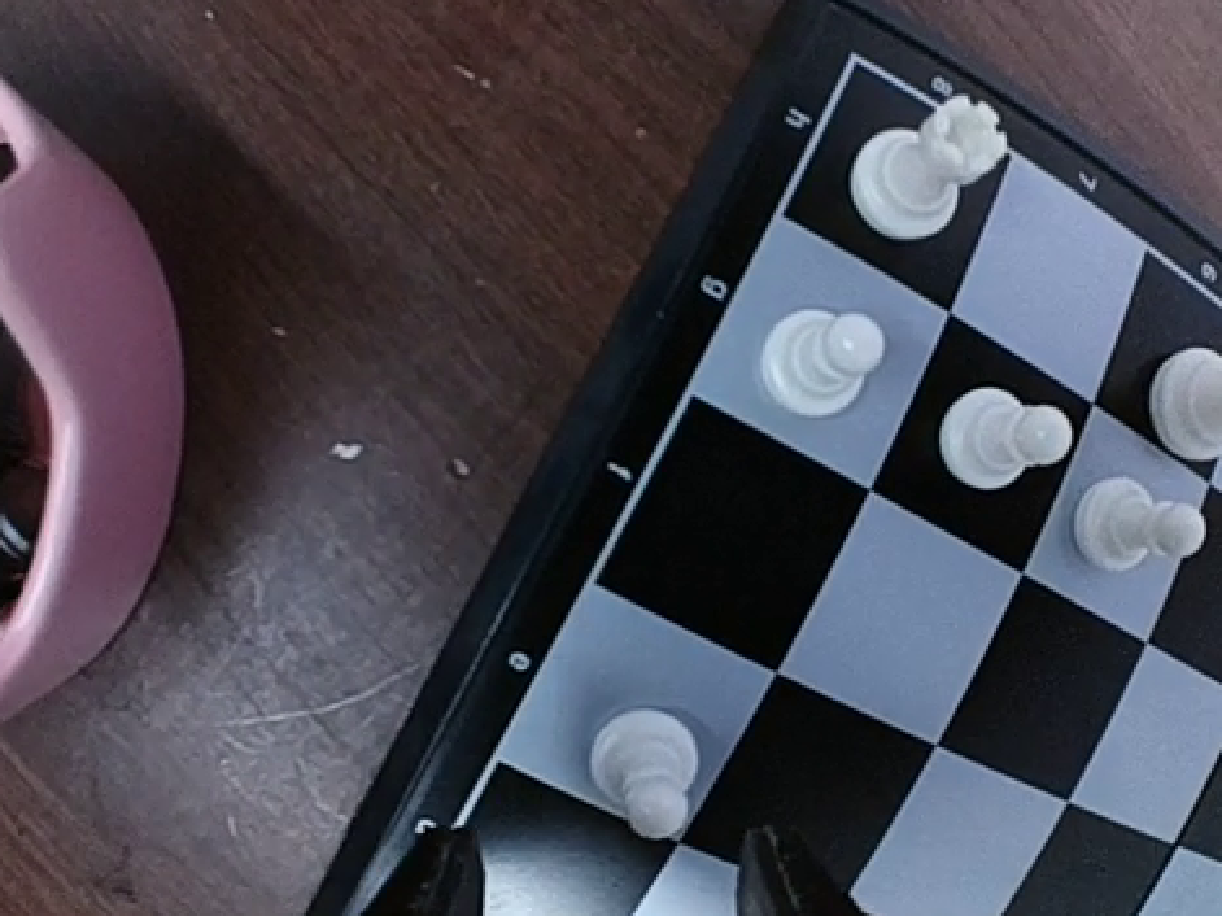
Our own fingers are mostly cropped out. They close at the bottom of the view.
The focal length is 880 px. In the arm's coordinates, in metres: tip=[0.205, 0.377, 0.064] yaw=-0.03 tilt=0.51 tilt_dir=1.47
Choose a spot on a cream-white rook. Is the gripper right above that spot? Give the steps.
Cream-white rook: pixel (1202, 398)
Where the gripper would land: (602, 781)
Gap right in the picture ≈ 0.103 m
Gap up in the picture ≈ 0.056 m
Picture right, in the arm's axes = (cos(yaw), sin(yaw)) = (cos(-0.03), sin(-0.03)) = (1.000, -0.030)
Picture up, in the arm's axes = (-sin(yaw), cos(yaw)) = (0.030, 1.000)
Move = gap right * picture right + gap up * picture up = 0.103 * (1.000, -0.030) + 0.056 * (0.030, 1.000) = (0.105, 0.053) m
Target = tip + move = (0.205, 0.377) + (0.105, 0.053) = (0.310, 0.430) m
Length of the move = sqrt(0.105^2 + 0.053^2) = 0.118 m
Lined up (within 0.02 m)? 0.118 >= 0.02, so no
